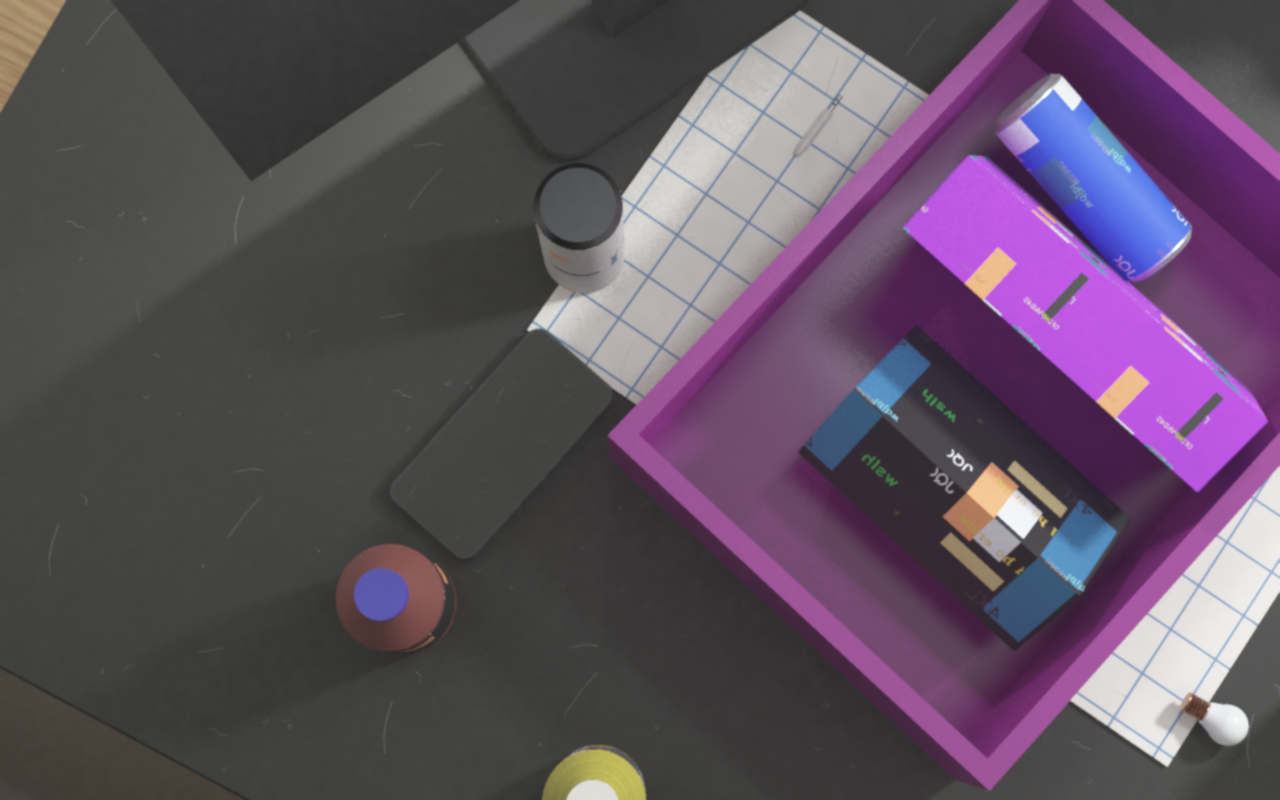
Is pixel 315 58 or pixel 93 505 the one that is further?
pixel 93 505

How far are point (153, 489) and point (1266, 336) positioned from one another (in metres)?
0.732

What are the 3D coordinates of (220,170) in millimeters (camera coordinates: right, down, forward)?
(-278, -152, 1279)

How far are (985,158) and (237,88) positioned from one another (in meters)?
0.473

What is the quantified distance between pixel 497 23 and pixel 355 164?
0.133 m

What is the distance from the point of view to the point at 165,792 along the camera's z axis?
1564mm

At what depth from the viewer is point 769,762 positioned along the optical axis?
1.223m

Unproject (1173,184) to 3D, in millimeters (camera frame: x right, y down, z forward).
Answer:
(353, -143, 1275)

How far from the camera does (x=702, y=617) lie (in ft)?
4.057

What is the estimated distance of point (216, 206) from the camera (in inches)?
50.23

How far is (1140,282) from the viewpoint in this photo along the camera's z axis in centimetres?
126.5

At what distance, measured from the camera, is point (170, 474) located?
1250 mm

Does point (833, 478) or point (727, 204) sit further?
point (727, 204)

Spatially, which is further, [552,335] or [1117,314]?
[552,335]

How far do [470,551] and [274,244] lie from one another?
24.3 cm

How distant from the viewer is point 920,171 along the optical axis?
127.6cm

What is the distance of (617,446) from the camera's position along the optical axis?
1142 mm
